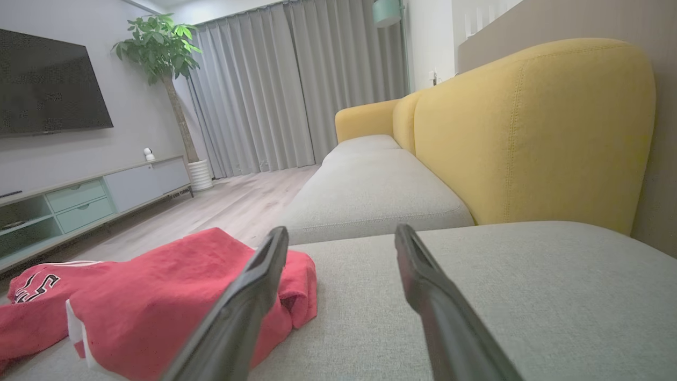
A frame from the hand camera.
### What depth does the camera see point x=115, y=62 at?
108.2 inches

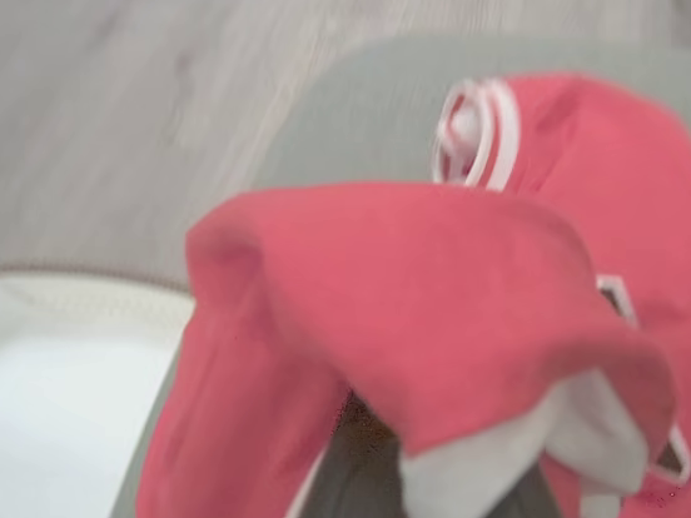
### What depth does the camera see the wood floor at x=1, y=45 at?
42.4 inches

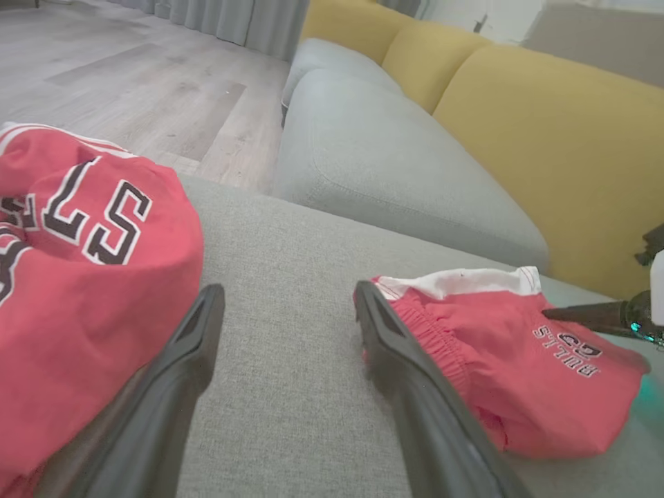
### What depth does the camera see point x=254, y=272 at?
11.0 inches

